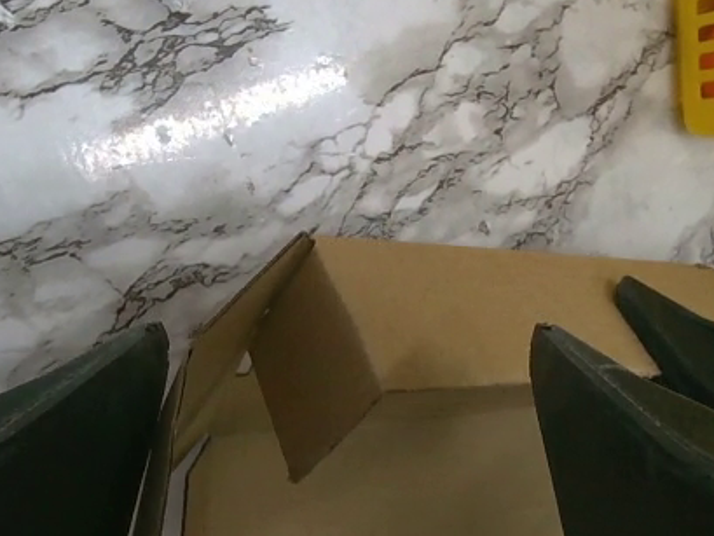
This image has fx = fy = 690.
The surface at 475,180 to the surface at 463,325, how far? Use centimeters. 12.4 centimeters
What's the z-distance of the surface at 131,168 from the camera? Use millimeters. 219 millimeters
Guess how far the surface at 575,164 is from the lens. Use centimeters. 32.3 centimeters
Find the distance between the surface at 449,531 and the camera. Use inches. 11.2 inches
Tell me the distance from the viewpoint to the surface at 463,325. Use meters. 0.182 meters
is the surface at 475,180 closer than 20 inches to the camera yes
